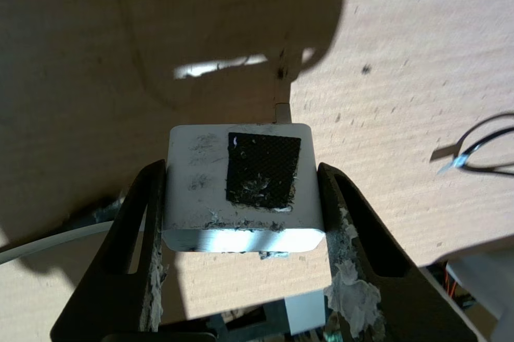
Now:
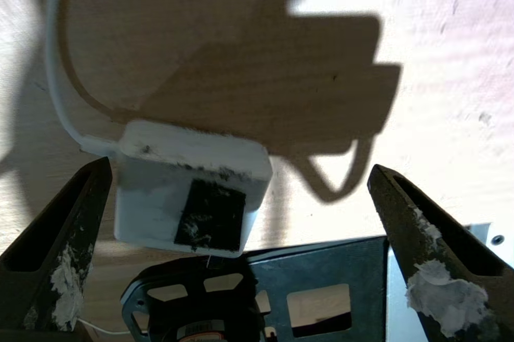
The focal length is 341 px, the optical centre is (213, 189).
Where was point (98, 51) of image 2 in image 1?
[48, 257]
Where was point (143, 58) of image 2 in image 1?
[77, 255]
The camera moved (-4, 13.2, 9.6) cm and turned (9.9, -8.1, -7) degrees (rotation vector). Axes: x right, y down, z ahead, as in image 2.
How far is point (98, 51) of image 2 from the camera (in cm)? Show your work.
In image 1: (48, 257)
Lens distortion: small
Without the rotation = (48, 257) rotated by (-9.9, 8.1, 7) degrees = (88, 297)
Parallax in y = 297 - 51 = 246 px
Pixels from centre = 297 - 189 = 108 px
Depth = (focal length * move down - pixels from centre * move ahead) / parallax = (341 * 13.2 - 108 * 9.6) / 246 = (4501.2 - 1036.8) / 246 = 3464.4 / 246 = 14.1 cm
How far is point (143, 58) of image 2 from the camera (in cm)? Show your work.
In image 1: (77, 255)
Lens distortion: small
Without the rotation = (77, 255) rotated by (-9.9, 8.1, 7) degrees = (115, 300)
Parallax in y = 300 - 58 = 242 px
Pixels from centre = 300 - 189 = 111 px
Depth = (focal length * move down - pixels from centre * move ahead) / parallax = (341 * 13.2 - 111 * 9.6) / 242 = (4501.2 - 1065.6) / 242 = 3435.6 / 242 = 14.2 cm
